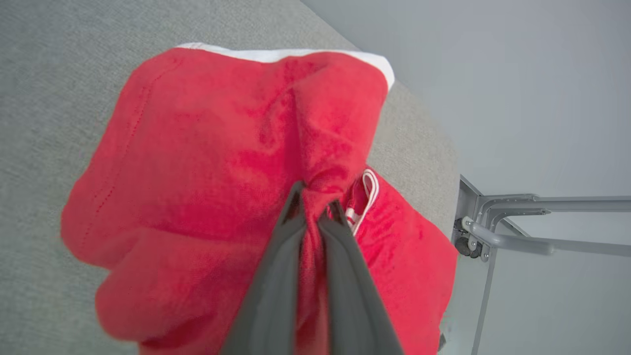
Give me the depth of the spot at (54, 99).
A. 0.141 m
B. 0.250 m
A

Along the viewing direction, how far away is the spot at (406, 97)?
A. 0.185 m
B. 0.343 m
B

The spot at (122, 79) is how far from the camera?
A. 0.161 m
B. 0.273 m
A

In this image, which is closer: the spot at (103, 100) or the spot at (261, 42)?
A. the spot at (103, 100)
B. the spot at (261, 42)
A

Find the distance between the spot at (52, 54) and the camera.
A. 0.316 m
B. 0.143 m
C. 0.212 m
B

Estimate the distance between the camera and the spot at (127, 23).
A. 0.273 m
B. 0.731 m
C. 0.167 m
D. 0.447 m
C

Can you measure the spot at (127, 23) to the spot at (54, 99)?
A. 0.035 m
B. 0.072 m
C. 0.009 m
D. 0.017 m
B

